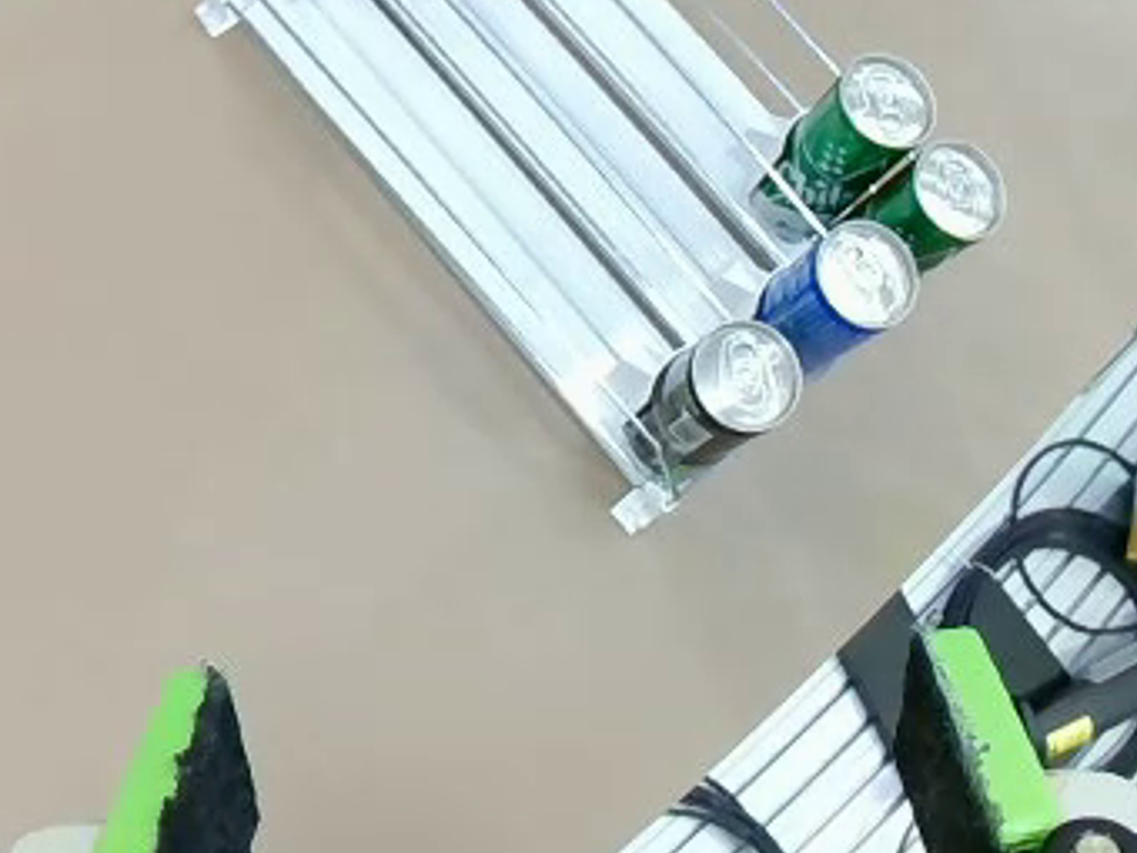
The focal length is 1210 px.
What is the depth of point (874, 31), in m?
0.741
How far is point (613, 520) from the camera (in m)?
0.633
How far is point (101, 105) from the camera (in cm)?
64.5
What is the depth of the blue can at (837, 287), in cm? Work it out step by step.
Physical size ≈ 4.7 cm
Opposite edges: (809, 251), (873, 333)
Apparent size = sqrt((873 - 809)^2 + (333 - 251)^2) = 104 px
Distance = focal length * physical size / apparent size = 1210 * 4.7 / 104 = 54.7 cm
